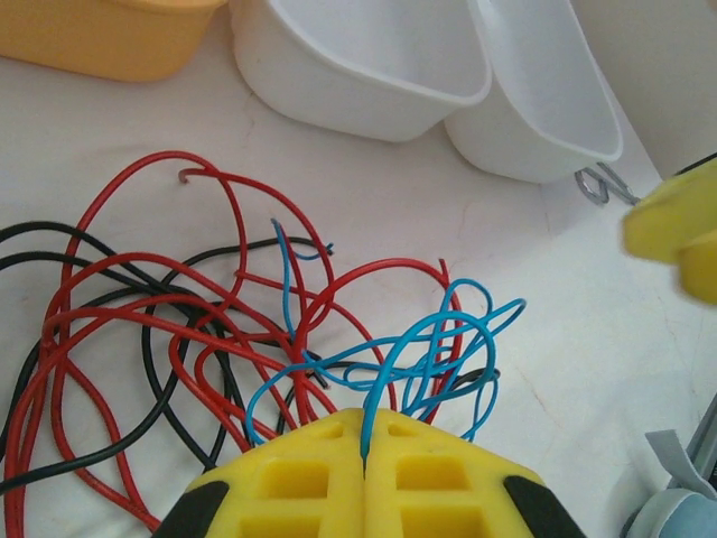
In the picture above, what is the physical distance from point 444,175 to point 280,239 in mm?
158

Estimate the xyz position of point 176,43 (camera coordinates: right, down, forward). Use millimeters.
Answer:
(-82, -101, 195)

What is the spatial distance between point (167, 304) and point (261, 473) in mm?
144

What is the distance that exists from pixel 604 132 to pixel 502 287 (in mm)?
179

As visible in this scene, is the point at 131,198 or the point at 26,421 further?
the point at 131,198

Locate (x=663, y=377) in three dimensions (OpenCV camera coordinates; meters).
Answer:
(0.281, 0.100, 0.402)

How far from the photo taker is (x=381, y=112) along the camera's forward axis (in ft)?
0.841

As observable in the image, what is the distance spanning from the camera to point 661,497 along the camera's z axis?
0.974 ft

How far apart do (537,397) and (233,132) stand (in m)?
0.258

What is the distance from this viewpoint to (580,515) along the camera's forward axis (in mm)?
284

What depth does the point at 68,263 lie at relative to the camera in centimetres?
16.0

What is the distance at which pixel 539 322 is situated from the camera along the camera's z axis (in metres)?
0.330

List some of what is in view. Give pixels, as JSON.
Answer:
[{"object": "blue cable", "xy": [430, 353]}]

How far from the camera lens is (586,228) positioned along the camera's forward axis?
0.419 m

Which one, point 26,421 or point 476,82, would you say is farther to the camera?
point 476,82

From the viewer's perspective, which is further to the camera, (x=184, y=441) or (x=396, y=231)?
(x=396, y=231)

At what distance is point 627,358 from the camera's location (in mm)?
380

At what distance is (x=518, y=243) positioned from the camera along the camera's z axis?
1.144 ft
